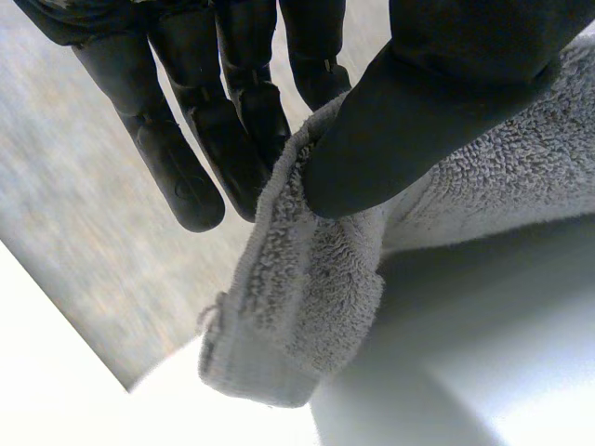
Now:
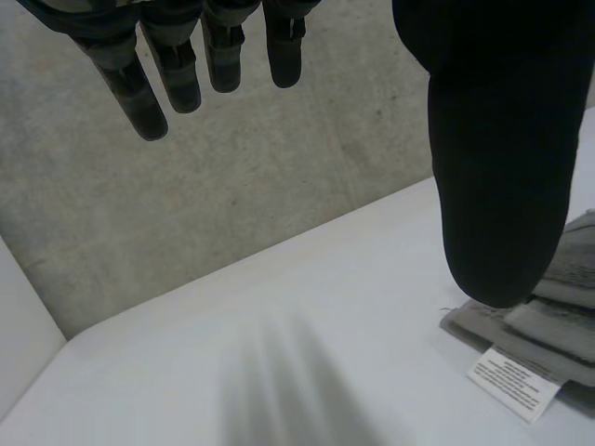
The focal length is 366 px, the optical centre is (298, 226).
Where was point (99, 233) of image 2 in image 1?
[141, 267]
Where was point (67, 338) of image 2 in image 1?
[128, 389]
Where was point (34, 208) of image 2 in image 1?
[70, 252]
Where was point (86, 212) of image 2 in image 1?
[125, 246]
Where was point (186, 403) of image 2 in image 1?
out of view
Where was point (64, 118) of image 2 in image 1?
[85, 148]
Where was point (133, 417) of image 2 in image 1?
out of view
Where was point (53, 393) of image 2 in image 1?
out of view
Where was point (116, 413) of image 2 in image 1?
out of view
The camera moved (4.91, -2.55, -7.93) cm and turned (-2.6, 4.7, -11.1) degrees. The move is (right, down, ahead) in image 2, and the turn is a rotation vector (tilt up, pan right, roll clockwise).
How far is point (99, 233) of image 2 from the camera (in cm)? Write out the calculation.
Match in image 1: (141, 267)
Lens distortion: small
With the camera's turn undone = (141, 267) rotated by (2.6, -4.7, 11.1) degrees = (101, 217)
Shift in y = 217 - 233 = -16 px
Pixels from centre = 217 - 226 = -9 px
Depth = (focal length * move down - pixels from centre * move ahead) / shift = (366 * (-2.55) - (-9) * (-7.93)) / (-16) = (-933.3 - 71.37) / (-16) = -1004.67 / (-16) = 62.8 cm
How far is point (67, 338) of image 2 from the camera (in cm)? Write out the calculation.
Match in image 1: (128, 389)
Lens distortion: small
With the camera's turn undone = (128, 389) rotated by (2.6, -4.7, 11.1) degrees = (65, 337)
Shift in x = 65 - 67 = -2 px, too small to triangulate
Estimated depth: about 62.1 cm
